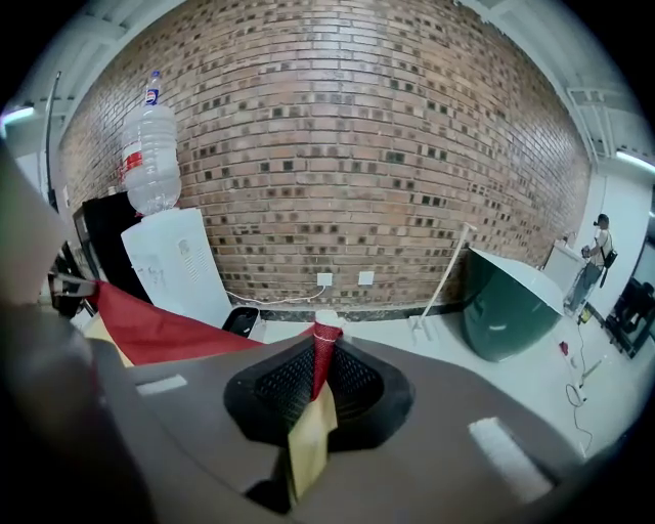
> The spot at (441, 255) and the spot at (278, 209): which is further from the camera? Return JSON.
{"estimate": "spot at (441, 255)"}
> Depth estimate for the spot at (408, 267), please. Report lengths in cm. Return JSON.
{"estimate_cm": 90.3}
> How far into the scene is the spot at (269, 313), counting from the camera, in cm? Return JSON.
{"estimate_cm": 104.7}
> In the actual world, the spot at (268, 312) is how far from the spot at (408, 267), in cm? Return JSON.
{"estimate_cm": 99.6}
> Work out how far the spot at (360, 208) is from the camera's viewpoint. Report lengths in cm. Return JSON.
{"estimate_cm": 73.0}
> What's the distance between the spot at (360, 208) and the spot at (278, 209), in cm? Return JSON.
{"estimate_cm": 40.3}
